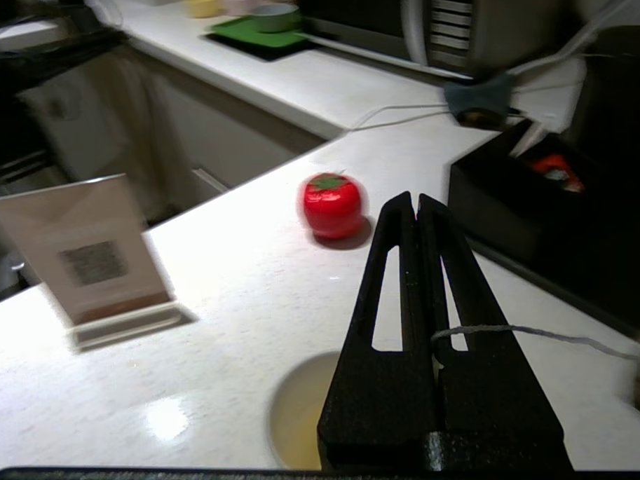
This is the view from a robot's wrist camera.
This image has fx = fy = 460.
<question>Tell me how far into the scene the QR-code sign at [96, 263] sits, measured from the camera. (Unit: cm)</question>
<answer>It's roughly 41.2 centimetres from the lens.</answer>
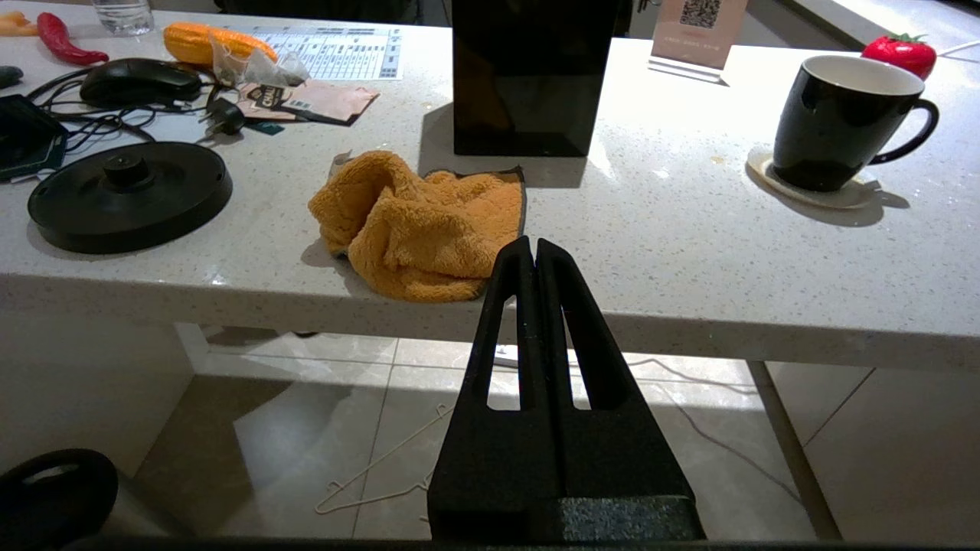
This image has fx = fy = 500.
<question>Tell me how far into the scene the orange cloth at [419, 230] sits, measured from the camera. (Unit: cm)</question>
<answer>It's roughly 29.9 centimetres from the lens.</answer>
